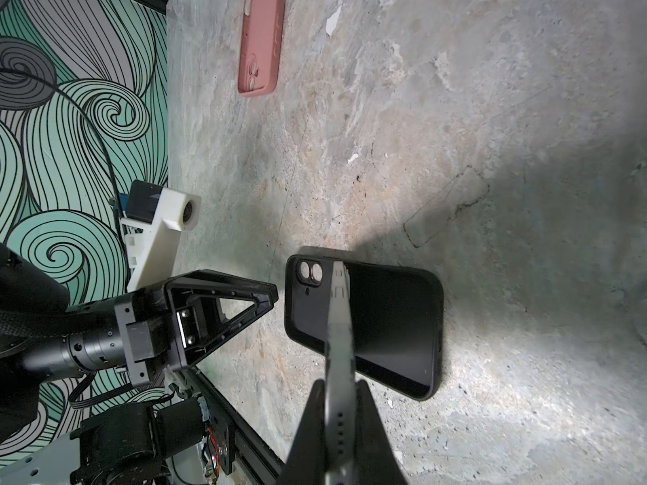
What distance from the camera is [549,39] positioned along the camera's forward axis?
4.61 inches

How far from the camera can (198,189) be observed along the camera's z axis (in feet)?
1.606

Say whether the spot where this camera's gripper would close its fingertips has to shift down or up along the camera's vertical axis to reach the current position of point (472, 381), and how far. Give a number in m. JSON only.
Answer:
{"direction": "down", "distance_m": 0.022}

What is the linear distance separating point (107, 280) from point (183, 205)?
0.534m

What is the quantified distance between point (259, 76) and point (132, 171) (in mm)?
494

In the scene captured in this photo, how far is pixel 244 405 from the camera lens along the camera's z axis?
1.206 feet

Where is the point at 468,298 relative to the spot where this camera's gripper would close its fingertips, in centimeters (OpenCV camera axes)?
(7.6, -2.0, 5.3)

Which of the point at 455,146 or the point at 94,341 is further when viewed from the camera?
the point at 94,341

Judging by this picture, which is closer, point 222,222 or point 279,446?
point 279,446

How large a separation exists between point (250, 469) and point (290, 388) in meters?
0.159

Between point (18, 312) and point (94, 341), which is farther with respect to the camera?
point (94, 341)

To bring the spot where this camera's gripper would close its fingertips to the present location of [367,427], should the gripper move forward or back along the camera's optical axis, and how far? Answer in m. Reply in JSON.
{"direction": "back", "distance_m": 0.029}

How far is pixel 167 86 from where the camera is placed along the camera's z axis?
2.098 feet

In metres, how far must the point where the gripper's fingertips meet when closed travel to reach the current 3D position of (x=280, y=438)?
0.257

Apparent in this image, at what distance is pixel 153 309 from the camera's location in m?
0.221

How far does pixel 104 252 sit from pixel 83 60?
376 millimetres

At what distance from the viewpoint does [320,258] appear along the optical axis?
240 mm

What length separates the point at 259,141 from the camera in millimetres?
323

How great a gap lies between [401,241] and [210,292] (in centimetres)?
15.7

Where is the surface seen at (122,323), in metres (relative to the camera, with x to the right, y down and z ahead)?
(-0.143, 0.054, 0.206)

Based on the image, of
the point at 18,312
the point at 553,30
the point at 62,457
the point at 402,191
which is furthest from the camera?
the point at 62,457

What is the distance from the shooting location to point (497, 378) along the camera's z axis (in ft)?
0.450

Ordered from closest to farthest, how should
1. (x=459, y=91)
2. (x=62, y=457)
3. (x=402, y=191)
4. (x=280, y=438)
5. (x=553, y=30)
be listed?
(x=553, y=30) < (x=459, y=91) < (x=402, y=191) < (x=280, y=438) < (x=62, y=457)

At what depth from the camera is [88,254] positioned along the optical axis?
2.000 feet

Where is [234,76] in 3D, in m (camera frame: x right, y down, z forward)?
(-0.118, -0.210, 0.372)

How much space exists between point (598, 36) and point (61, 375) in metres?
0.397

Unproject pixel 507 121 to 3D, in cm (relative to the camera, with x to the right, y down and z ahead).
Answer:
(9.3, -5.7, 13.1)
